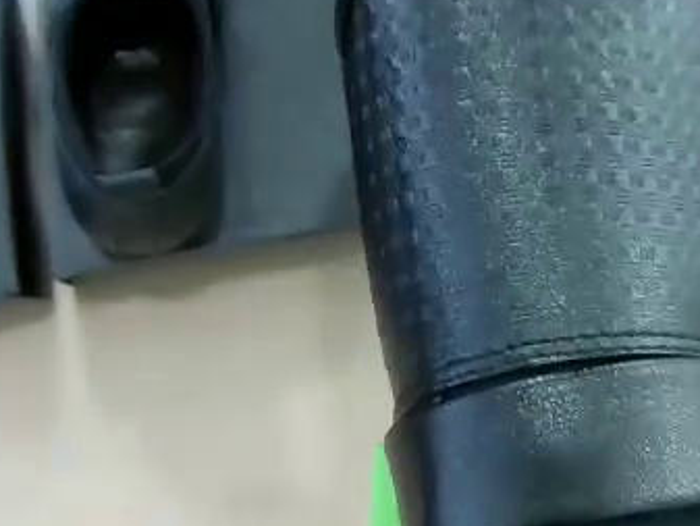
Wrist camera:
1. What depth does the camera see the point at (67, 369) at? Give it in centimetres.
41.0
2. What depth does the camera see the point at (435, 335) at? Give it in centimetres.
10.4
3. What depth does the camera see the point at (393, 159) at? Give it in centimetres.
11.1
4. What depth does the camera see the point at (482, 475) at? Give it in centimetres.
9.5
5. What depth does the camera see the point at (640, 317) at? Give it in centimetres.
9.5
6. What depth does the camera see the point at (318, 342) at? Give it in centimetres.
42.7
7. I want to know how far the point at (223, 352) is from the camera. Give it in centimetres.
42.1
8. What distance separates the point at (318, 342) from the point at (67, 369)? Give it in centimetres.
14.7
